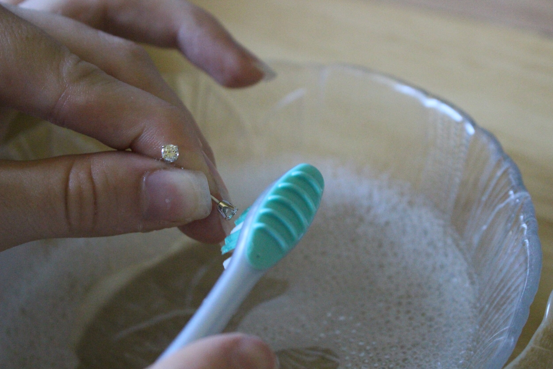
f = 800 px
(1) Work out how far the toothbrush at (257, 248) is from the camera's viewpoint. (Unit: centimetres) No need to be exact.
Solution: About 18 cm.
